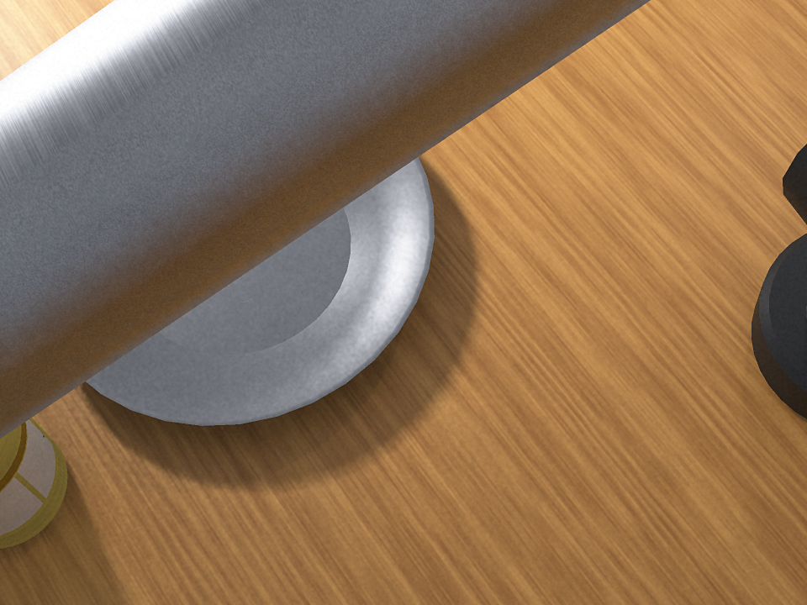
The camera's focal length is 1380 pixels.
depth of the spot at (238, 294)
71.5 cm.
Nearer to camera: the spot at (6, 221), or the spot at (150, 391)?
The spot at (6, 221).
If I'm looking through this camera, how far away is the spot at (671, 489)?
65.5 cm.
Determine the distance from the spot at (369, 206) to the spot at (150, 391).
15.0 cm.
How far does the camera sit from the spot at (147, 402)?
67.5 cm.
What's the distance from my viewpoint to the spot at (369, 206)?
72.5 cm.
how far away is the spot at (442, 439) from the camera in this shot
67.6 cm.
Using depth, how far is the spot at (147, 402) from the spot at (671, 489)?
25.6 cm.
